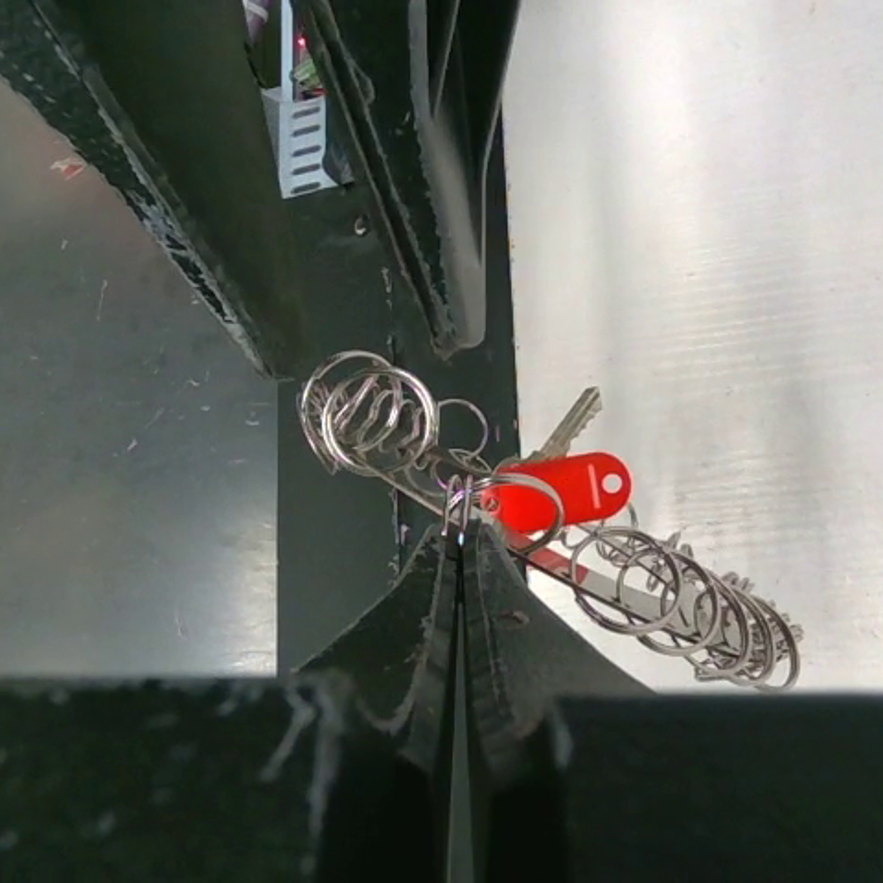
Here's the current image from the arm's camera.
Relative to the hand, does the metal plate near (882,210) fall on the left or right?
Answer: right
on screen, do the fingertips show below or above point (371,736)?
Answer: Above
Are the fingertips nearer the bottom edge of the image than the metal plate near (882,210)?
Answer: Yes
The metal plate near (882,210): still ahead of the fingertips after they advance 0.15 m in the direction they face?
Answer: Yes
